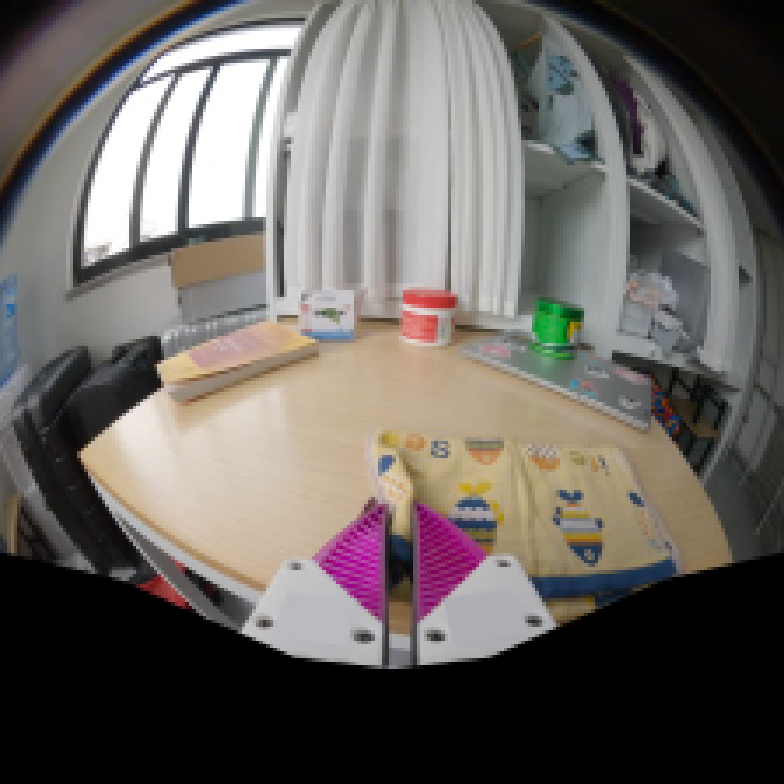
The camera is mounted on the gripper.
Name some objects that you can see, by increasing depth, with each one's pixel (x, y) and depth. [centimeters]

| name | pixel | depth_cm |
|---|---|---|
| gray laptop | [621, 393] | 34.3 |
| yellow book | [257, 348] | 43.6 |
| green can | [554, 323] | 43.7 |
| white jar with red lid | [428, 316] | 48.9 |
| small white box | [323, 313] | 52.0 |
| small white box | [638, 320] | 54.4 |
| cardboard box | [243, 253] | 78.0 |

